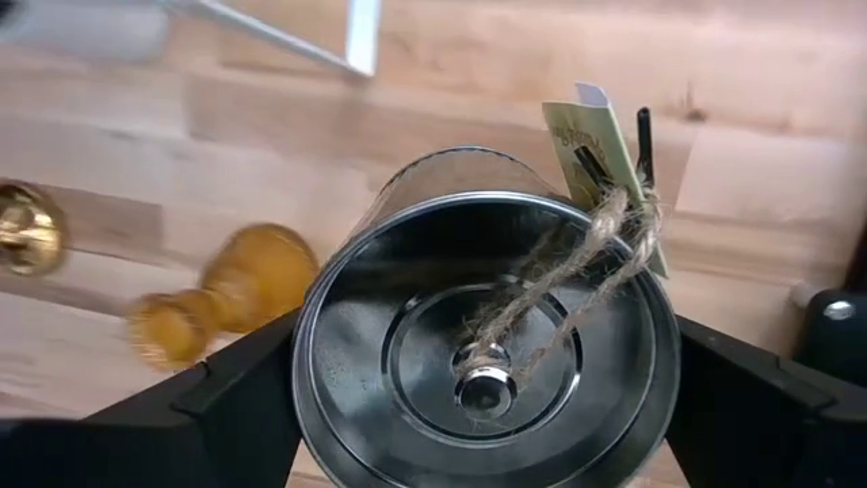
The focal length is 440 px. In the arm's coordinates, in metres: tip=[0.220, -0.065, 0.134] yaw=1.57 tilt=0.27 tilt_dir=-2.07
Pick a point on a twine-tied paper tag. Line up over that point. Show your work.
Twine-tied paper tag: pixel (598, 136)
Where the gripper would land: (484, 320)
Gap right in the image: about 0.023 m
Gap up in the image: about 0.044 m
Image right, in the arm's axes = (cos(yaw), sin(yaw)) = (cos(1.57), sin(1.57)) = (0.001, 1.000)
Image up, in the arm's axes = (-sin(yaw), cos(yaw)) = (-1.000, 0.001)
Move = gap right * image right + gap up * image up = 0.023 * (0.001, 1.000) + 0.044 * (-1.000, 0.001) = (-0.044, 0.023) m
New position = tip + move = (0.220, -0.065) + (-0.044, 0.023) = (0.176, -0.042) m
Distance to move = sqrt((-0.044)^2 + 0.023^2) = 0.050 m
Lined up before the move (within 0.02 m)? 0.050 >= 0.02, so no
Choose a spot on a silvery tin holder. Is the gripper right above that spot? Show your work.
Silvery tin holder: pixel (423, 420)
Where the gripper would land: (484, 320)
Gap right in the image: about -0.009 m
Gap up in the image: about -0.014 m
Image right, in the arm's axes = (cos(yaw), sin(yaw)) = (cos(1.57), sin(1.57)) = (0.001, 1.000)
Image up, in the arm's axes = (-sin(yaw), cos(yaw)) = (-1.000, 0.001)
Move = gap right * image right + gap up * image up = -0.009 * (0.001, 1.000) + (-0.014) * (-1.000, 0.001) = (0.014, -0.009) m
New position = tip + move = (0.220, -0.065) + (0.014, -0.009) = (0.234, -0.074) m
Distance to move = sqrt(0.014^2 + (-0.009)^2) = 0.017 m
Lined up (within 0.02 m)? 0.017 < 0.02, so yes
